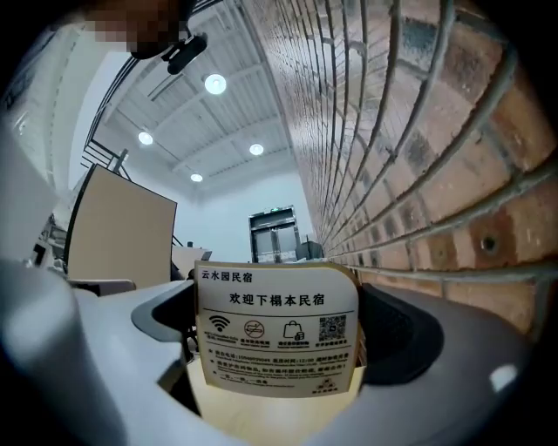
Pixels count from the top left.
| the spot at pixel (256, 165) distance from viewpoint | 20.0 feet |
| which nearer the spot at pixel (270, 124) vs the spot at pixel (226, 104) | The spot at pixel (226, 104) |
| the spot at pixel (240, 225) camera depth | 17.5 feet |
| the spot at pixel (241, 207)–the spot at pixel (256, 165) distance | 7.5 feet |
| distance between the spot at pixel (270, 124) and the spot at pixel (240, 225) | 13.8 feet |
| depth offset the spot at pixel (241, 207) relative to the spot at pixel (366, 147) | 17.6 feet |
